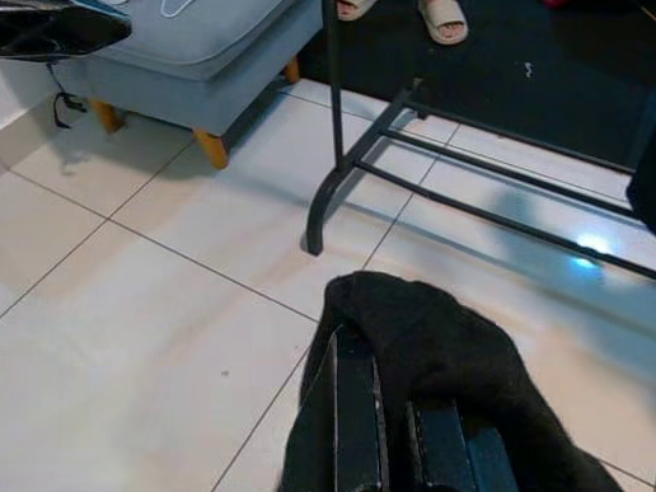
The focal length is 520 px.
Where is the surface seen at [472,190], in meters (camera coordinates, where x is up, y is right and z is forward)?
(0.114, 0.295, 1.045)

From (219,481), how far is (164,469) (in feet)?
0.284

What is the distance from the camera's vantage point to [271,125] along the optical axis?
4.026 feet

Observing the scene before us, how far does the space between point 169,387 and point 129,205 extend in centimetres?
44.2

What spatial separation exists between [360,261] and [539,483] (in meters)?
0.872

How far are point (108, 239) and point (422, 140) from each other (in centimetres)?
70.5

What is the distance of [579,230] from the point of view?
953 mm

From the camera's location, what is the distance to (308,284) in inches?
36.70

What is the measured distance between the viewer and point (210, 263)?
0.977 meters

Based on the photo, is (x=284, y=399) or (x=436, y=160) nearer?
(x=284, y=399)

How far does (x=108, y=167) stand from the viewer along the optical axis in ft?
3.837

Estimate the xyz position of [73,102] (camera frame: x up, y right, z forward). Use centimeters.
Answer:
(35.0, -62.0, 125.4)

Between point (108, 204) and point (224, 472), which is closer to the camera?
point (224, 472)

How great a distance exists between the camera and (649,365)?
2.580ft

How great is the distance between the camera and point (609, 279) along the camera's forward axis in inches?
35.08

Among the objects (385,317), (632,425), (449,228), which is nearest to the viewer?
(385,317)

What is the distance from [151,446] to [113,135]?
77.9 centimetres

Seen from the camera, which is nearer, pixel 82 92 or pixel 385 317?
pixel 385 317

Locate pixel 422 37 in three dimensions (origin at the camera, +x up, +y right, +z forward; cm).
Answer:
(56.7, 25.8, 139.7)

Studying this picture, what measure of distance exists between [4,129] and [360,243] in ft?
2.769

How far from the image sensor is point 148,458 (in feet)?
2.501

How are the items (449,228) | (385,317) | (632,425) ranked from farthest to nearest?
(449,228) → (632,425) → (385,317)

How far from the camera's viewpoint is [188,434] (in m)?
0.780
